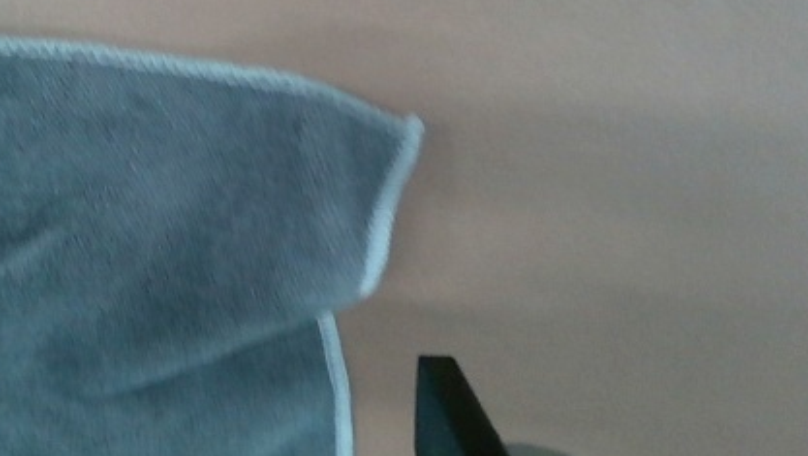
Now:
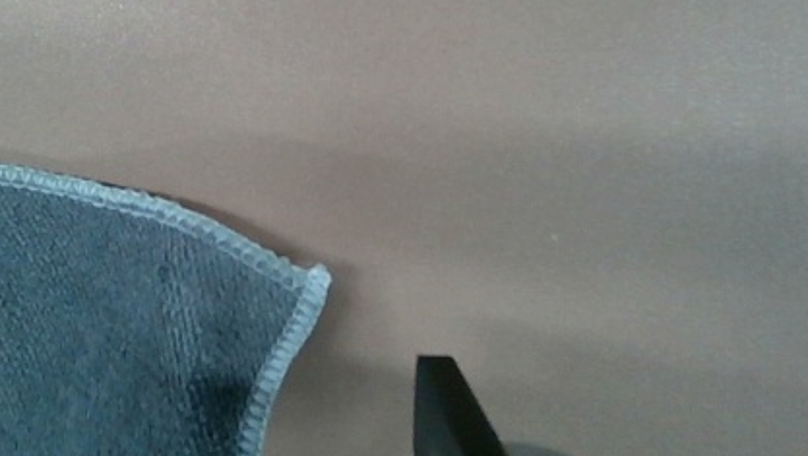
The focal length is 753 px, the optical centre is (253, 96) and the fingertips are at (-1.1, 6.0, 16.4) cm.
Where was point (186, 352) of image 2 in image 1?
[324, 182]
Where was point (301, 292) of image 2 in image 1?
[404, 137]
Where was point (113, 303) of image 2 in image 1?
[247, 157]
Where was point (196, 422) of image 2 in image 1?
[338, 230]
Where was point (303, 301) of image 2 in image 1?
[406, 144]
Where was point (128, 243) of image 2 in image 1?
[259, 110]
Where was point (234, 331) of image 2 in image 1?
[356, 167]
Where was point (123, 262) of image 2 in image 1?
[254, 125]
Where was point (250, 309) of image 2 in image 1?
[367, 151]
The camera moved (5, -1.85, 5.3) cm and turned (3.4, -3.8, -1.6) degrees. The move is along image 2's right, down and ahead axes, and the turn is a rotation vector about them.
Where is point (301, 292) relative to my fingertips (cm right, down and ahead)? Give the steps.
In image 1: (404, 137)
Lens distortion: small
Without the rotation = (404, 137) rotated by (-3.4, 3.8, 1.6) degrees = (456, 188)
Parallax in x = 456 - 301 = 155 px
Pixels from centre = 456 - 253 = 203 px
Depth = (focal length * move right - pixels from centre * move ahead) / parallax = (753 * 5 - 203 * 5.3) / 155 = (3765 - 1075.9) / 155 = 2689.1 / 155 = 17.3 cm
Right of the camera = (x - centre x) * depth / focal length = (301 - 253) * 17.3 / 753 = 1.1 cm
Down from the camera = (y - centre y) * depth / focal length = (292 - 96) * 17.3 / 753 = 4.5 cm
Offset = (right, down, depth) - fingertips = (1.1, 4.5, 17.3) - (-1.1, 6.0, 16.4) = (2.2, -1.5, 0.9) cm
Between the fingers? maybe
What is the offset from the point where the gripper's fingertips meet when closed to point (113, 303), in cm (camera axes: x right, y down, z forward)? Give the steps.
In image 1: (247, 157)
Lens distortion: small
Without the rotation = (247, 157) rotated by (-3.4, 3.8, 1.6) degrees = (295, 203)
Parallax in x = 295 - 113 = 182 px
Pixels from centre = 295 - 253 = 42 px
Depth = (focal length * move right - pixels from centre * move ahead) / parallax = (753 * 5 - 42 * 5.3) / 182 = (3765 - 222.6) / 182 = 3542.4 / 182 = 19.5 cm
Right of the camera = (x - centre x) * depth / focal length = (113 - 253) * 19.5 / 753 = -3.6 cm
Down from the camera = (y - centre y) * depth / focal length = (303 - 96) * 19.5 / 753 = 5.4 cm
Offset = (right, down, depth) - fingertips = (-3.6, 5.4, 19.5) - (-1.1, 6.0, 16.4) = (-2.5, -0.6, 3.1) cm
Between the fingers? no
